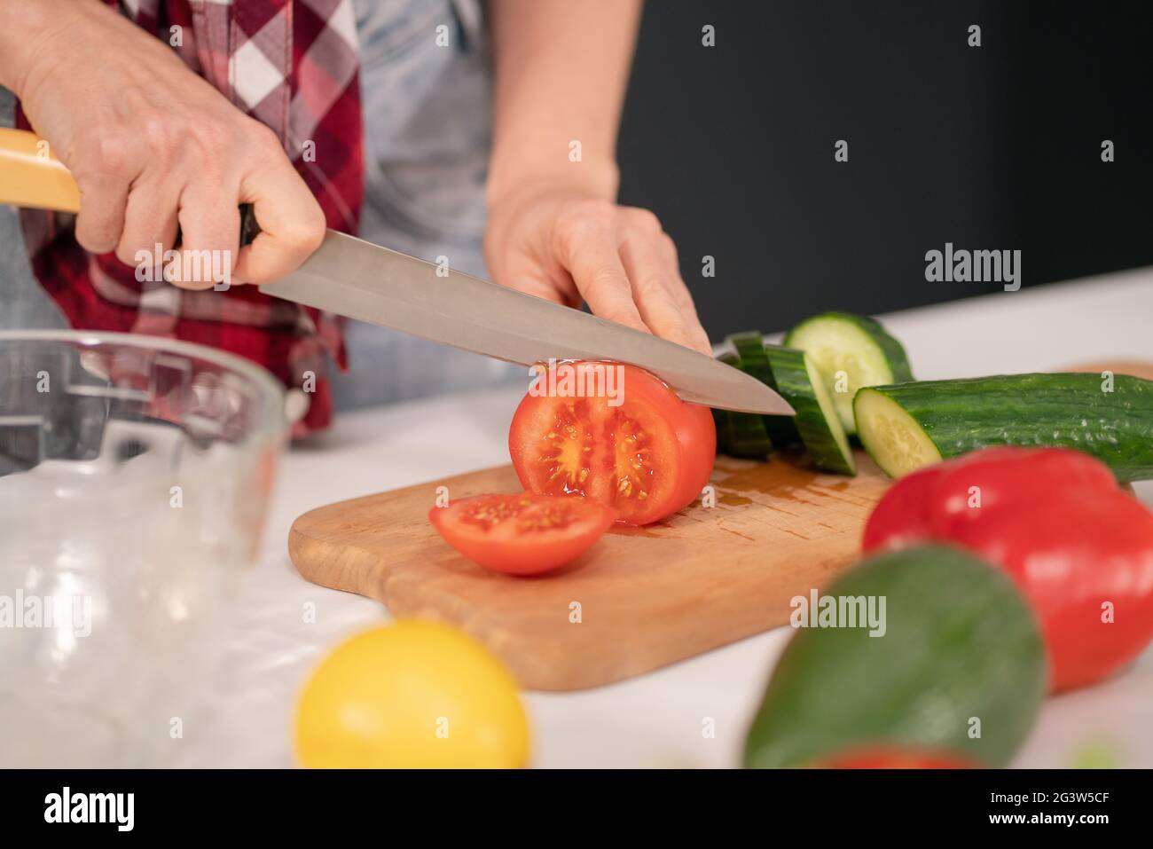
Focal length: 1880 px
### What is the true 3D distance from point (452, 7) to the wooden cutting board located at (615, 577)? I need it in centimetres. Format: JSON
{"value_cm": 37}

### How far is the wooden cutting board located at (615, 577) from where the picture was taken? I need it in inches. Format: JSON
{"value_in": 25}

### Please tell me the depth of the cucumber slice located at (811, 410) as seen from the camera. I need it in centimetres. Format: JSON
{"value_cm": 74}

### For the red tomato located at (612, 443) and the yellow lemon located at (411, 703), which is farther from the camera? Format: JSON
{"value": "red tomato"}

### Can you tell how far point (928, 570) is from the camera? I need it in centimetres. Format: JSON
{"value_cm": 49}

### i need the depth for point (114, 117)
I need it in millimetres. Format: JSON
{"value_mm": 666}

